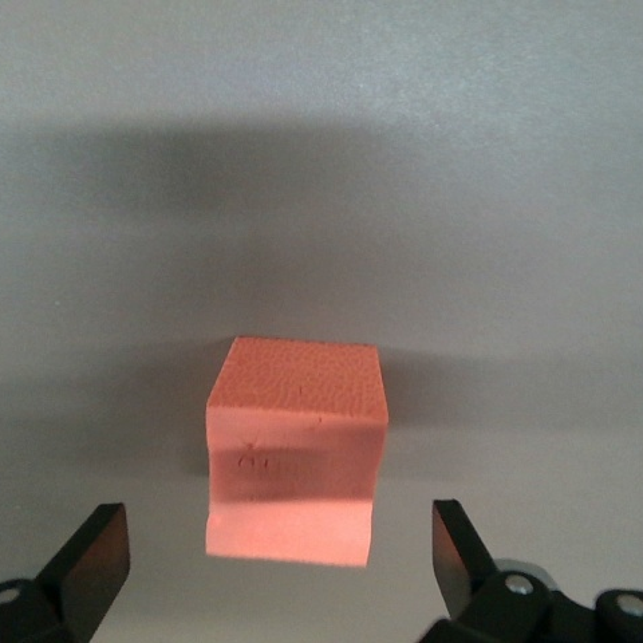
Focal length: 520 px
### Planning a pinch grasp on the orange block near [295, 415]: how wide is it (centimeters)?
I'd estimate 5.7 cm.

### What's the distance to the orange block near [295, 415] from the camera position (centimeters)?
It's roughly 16.7 cm from the lens.

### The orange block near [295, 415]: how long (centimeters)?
Best guess, 8.2 cm.

